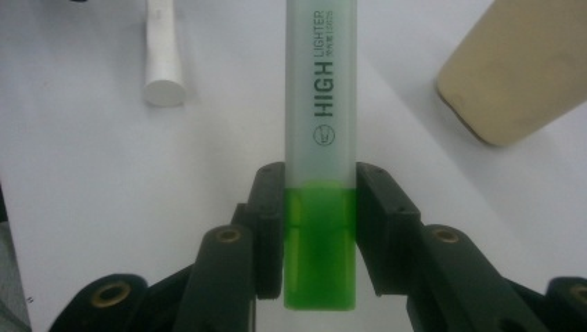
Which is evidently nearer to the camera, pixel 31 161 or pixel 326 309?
pixel 326 309

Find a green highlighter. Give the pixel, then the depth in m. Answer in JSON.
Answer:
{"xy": [321, 125], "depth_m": 0.084}

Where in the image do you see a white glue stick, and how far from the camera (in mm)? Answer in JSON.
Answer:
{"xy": [164, 56], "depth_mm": 201}

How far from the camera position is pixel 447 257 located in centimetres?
6.2

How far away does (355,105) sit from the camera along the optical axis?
0.288ft

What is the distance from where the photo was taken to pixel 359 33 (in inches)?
10.86

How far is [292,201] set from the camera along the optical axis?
3.31 inches

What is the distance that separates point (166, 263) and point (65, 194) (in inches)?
2.91

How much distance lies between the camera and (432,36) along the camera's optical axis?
0.291m

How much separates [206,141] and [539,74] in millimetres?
214

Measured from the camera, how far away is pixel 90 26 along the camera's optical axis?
0.753 ft

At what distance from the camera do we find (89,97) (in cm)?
20.5

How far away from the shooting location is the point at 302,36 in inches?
3.40

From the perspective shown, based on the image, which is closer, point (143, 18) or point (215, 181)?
point (215, 181)

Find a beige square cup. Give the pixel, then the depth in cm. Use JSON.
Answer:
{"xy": [519, 76], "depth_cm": 19.1}

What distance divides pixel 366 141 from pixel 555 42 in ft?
0.397

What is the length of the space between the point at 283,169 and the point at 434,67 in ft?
0.785

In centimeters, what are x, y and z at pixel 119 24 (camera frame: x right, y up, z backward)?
(-13.6, 11.3, -23.5)

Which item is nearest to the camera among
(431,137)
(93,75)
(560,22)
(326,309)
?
(326,309)

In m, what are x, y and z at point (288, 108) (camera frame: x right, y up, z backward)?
(-0.001, 0.017, -0.088)
